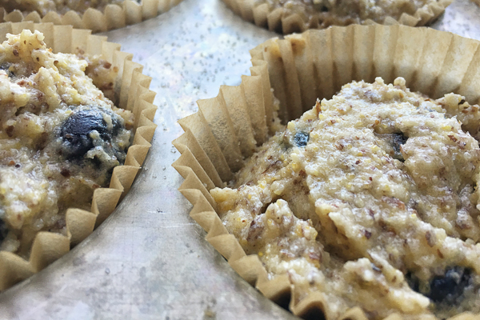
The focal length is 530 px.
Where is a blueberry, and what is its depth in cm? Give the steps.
Position in the image: (443, 286)
Opposite edges: (410, 287), (471, 283)
Span in the image = √((471 − 410)² + (287 − 283)²) = 61 px
Real span ≈ 1.2 cm
Distance = focal length × real span ÷ span in the image = 530 × 1.2 ÷ 61 = 10.4 cm
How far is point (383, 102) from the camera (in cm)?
13.3
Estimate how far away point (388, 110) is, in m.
0.13
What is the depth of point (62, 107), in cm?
12.3
